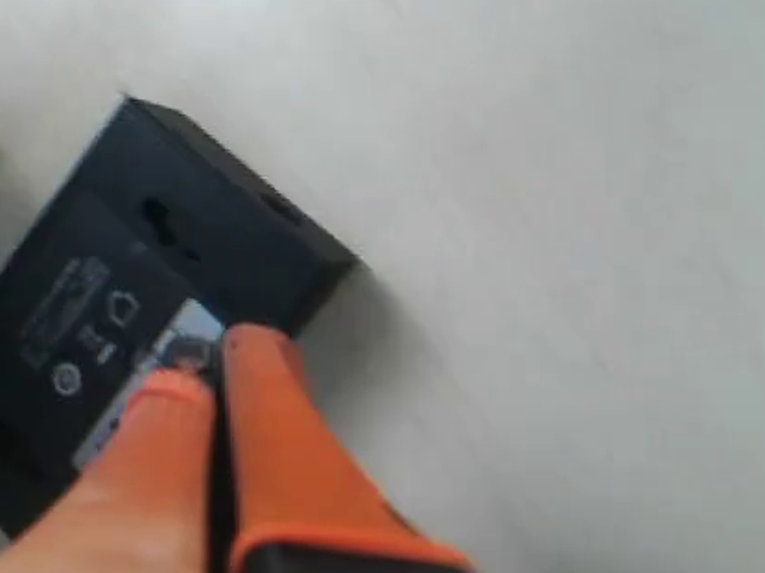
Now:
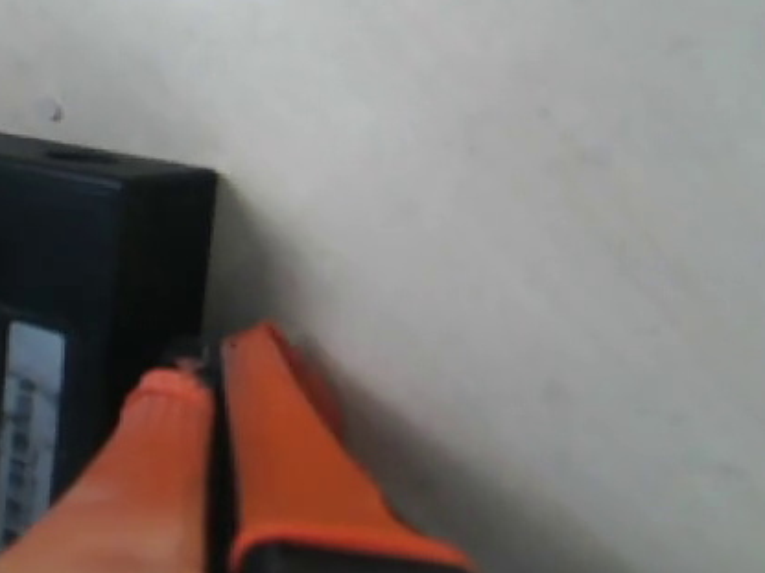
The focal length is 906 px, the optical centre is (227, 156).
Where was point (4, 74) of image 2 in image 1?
[94, 56]
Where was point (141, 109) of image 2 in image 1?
[194, 93]
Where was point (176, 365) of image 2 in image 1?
on the gripper
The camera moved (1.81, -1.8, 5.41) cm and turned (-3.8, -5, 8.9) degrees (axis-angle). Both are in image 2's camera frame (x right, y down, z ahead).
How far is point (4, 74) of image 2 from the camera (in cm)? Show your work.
Same point in image 1: (94, 56)
Lens distortion: small
Without the rotation = (94, 56) rotated by (3.8, 5, -8.9) degrees = (154, 12)
Shift in x = 154 - 4 = 150 px
Pixels from centre = 154 - 227 = -73 px
Depth = (focal length * move right - pixels from centre * move ahead) / shift = (906 * 1.81 - (-73) * 5.41) / 150 = (1639.86 - (-394.93)) / 150 = 2034.79 / 150 = 13.6 cm
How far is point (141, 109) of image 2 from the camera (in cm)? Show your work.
Same point in image 1: (194, 93)
Lens distortion: small
Without the rotation = (194, 93) rotated by (3.8, 5, -8.9) degrees = (259, 32)
Shift in x = 259 - 141 = 118 px
Pixels from centre = 259 - 227 = 32 px
Depth = (focal length * move right - pixels from centre * move ahead) / shift = (906 * 1.81 - 32 * 5.41) / 118 = (1639.86 - 173.12) / 118 = 1466.74 / 118 = 12.4 cm
